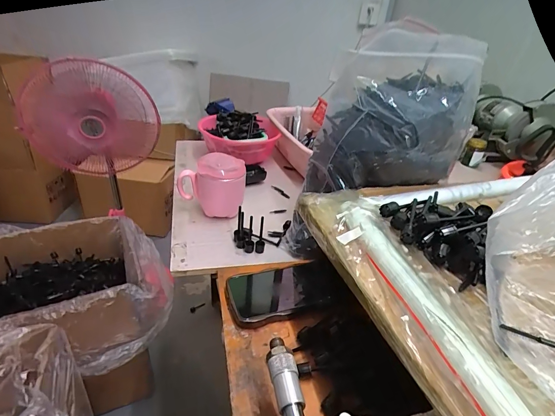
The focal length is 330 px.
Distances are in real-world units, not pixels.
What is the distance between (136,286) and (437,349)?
726mm

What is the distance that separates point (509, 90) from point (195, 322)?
1.331 m

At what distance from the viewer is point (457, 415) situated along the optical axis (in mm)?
194

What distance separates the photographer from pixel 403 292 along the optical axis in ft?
0.857

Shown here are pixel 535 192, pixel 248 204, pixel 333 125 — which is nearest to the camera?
pixel 535 192

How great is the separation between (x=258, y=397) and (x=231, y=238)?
0.263m

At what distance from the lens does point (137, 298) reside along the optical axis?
79.1 cm

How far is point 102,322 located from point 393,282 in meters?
0.725

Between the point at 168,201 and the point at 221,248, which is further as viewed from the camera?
the point at 168,201

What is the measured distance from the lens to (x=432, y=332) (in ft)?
0.747

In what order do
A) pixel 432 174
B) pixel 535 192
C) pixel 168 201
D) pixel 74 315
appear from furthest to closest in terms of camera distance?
pixel 168 201 > pixel 74 315 > pixel 432 174 > pixel 535 192

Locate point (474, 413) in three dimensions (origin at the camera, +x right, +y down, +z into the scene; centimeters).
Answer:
(11.1, 11.5, 18.8)

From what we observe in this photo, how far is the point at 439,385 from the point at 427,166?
0.969ft

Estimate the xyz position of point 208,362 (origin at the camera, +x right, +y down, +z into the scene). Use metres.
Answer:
(-0.238, 0.532, 1.156)

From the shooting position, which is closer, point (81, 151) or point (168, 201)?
point (81, 151)

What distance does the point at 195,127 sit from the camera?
1.610 m

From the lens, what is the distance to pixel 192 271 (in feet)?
1.563

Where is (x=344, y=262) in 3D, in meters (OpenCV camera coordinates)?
(0.061, 0.049, 0.306)

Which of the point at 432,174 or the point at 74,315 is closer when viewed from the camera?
the point at 432,174

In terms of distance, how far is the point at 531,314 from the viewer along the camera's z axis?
264mm

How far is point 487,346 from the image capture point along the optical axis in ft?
0.758

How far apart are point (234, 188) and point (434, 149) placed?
0.982 ft

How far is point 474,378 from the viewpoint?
196mm
